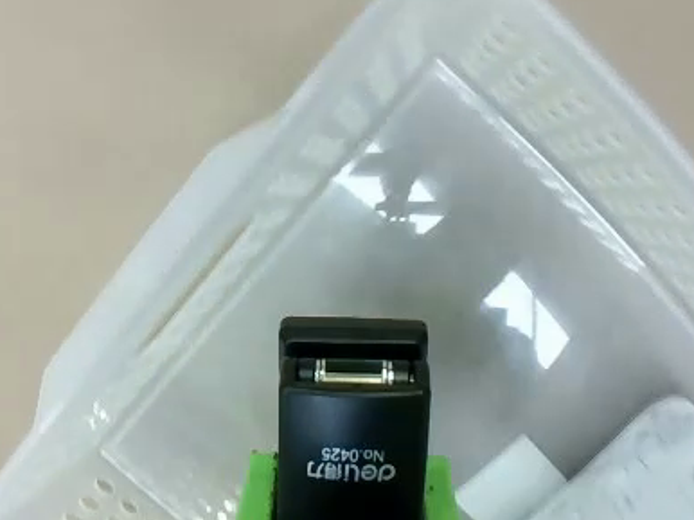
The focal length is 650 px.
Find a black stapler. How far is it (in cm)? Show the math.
Location: (349, 481)
Endpoints: (273, 509), (424, 514)
Size in pixels = √((424 − 273)² + (514 − 509)²) = 151 px
True size ≈ 2.8 cm
Distance = focal length × true size / size in pixels = 650 × 2.8 / 151 = 12.1 cm
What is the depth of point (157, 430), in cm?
23.9
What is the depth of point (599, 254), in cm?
20.7
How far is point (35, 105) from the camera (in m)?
0.22
